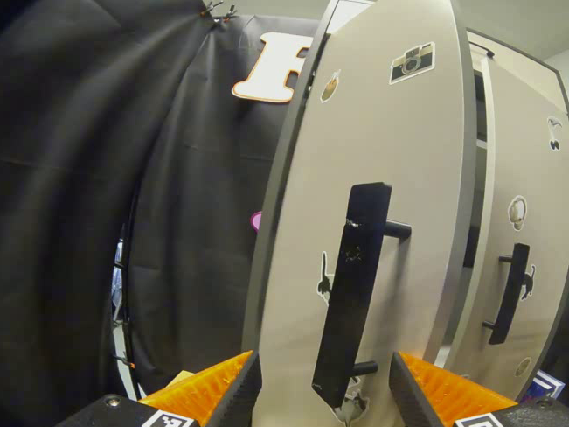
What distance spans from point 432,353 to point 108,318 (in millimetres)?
738

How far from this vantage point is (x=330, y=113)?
11.54 inches

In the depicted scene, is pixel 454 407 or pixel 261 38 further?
pixel 261 38

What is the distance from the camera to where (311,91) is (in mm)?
368

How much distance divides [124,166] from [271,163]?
376mm

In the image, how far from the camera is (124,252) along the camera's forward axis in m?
0.632

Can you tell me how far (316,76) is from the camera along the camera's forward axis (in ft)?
1.201

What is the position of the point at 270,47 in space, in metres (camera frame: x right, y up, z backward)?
(-0.071, 0.611, -0.762)

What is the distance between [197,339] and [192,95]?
0.802m

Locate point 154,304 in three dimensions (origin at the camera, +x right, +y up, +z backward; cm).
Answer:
(-35.9, -26.1, -65.7)

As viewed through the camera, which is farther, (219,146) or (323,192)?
(219,146)

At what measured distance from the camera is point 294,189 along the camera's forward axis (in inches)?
13.20

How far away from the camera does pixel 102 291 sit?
21.48 inches

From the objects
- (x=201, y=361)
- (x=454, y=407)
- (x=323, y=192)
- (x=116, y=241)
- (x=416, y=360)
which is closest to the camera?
(x=454, y=407)

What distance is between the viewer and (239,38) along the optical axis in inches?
31.08

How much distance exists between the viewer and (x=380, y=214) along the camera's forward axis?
5.28 inches

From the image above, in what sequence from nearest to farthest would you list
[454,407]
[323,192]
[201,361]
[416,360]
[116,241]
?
[454,407] → [416,360] → [323,192] → [116,241] → [201,361]

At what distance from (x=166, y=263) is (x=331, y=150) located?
0.596 metres

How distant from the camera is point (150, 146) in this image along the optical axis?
66.1 centimetres

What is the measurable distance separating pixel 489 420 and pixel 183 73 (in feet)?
3.137

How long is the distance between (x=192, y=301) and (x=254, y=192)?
1.240 feet

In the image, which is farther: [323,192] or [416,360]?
[323,192]

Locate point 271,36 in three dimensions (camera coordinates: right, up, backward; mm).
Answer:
(-75, 682, -771)
